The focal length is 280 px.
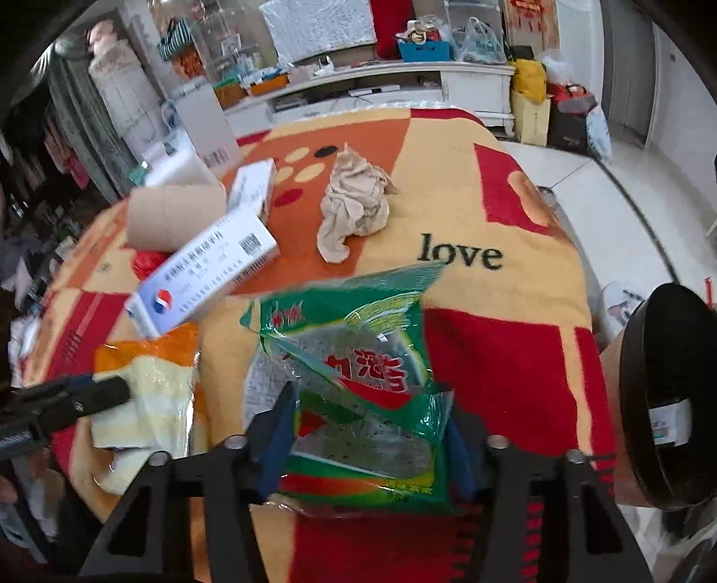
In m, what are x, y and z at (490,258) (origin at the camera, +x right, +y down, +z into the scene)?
(0.080, -0.037, 0.156)

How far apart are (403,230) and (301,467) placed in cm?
15.4

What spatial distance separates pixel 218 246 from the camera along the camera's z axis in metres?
0.17

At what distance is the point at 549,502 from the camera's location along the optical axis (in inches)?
2.18

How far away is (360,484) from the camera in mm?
89

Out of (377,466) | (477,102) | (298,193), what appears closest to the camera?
(377,466)

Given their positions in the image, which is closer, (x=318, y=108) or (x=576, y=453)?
(x=576, y=453)

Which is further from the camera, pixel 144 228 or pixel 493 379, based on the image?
pixel 144 228

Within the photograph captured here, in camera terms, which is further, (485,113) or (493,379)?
(485,113)

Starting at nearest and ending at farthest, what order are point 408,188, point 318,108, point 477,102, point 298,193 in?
1. point 408,188
2. point 298,193
3. point 477,102
4. point 318,108

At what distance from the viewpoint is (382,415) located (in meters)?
0.09

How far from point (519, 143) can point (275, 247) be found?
170.9 centimetres

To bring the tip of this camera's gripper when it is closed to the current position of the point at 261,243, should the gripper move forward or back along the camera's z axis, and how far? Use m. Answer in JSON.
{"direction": "forward", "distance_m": 0.047}

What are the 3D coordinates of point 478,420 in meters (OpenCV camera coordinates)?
(0.041, 0.036, 0.086)

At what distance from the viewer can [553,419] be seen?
10.0cm

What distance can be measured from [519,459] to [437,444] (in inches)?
1.18

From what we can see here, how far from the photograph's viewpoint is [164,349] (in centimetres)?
13.2

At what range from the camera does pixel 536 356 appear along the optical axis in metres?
0.12

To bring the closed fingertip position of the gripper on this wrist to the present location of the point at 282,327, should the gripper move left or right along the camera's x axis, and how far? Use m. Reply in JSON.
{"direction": "left", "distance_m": 0.033}

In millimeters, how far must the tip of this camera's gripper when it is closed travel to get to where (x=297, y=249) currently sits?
116

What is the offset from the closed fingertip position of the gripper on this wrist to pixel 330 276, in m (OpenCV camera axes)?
(-0.020, -0.062, 0.042)

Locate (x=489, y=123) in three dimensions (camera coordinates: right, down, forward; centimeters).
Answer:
(76.0, -115.2, 120.4)

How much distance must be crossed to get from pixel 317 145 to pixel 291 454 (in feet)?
1.15

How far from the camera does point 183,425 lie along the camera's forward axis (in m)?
0.11

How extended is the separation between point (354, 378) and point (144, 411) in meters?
0.12

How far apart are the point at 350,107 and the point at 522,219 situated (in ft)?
5.43

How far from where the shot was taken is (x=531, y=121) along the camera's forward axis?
105.0cm
